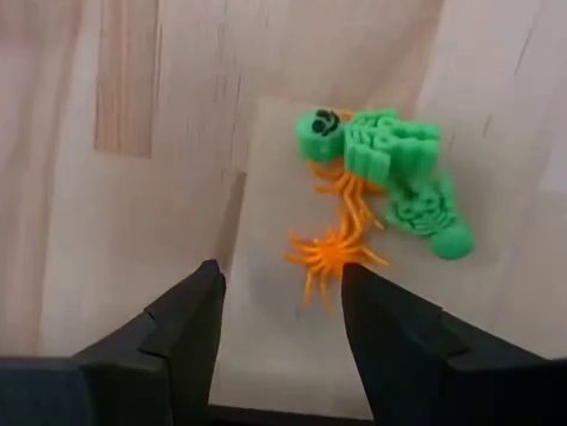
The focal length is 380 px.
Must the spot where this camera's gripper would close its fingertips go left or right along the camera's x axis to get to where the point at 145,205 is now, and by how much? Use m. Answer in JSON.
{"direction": "left", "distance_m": 0.040}

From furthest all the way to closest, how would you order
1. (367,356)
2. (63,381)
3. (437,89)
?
(437,89) → (367,356) → (63,381)

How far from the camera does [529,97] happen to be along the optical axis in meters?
0.113

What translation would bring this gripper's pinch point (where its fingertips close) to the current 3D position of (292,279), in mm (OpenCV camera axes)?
(2, 1, 9)

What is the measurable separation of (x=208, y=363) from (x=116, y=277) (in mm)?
46

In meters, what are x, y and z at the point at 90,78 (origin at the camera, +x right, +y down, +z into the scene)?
(-0.050, -0.035, 0.096)

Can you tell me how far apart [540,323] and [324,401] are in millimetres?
77

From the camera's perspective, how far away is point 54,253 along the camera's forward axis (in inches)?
4.20

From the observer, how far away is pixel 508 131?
11.5 centimetres

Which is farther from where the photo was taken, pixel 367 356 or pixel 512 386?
pixel 367 356

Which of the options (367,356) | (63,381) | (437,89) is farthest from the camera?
(437,89)

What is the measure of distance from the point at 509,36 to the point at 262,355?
0.117 m

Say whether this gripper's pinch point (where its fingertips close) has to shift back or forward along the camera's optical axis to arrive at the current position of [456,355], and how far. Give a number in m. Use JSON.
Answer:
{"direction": "back", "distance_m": 0.048}

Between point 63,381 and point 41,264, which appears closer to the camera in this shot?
point 63,381

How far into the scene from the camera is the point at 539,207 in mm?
123

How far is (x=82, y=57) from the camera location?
0.094 meters

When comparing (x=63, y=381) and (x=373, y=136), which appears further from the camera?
(x=373, y=136)

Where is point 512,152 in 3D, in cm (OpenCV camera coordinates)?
(6.6, -1.8, 11.7)

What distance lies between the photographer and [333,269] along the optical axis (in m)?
0.118

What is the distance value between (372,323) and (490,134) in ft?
0.222

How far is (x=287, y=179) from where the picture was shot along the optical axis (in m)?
0.110

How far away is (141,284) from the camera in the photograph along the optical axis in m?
0.113

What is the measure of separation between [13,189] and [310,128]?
8.3 cm

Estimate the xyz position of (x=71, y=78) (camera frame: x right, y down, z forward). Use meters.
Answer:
(-0.055, -0.035, 0.095)

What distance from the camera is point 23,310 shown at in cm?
11.0

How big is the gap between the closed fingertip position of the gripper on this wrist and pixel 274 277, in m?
0.009
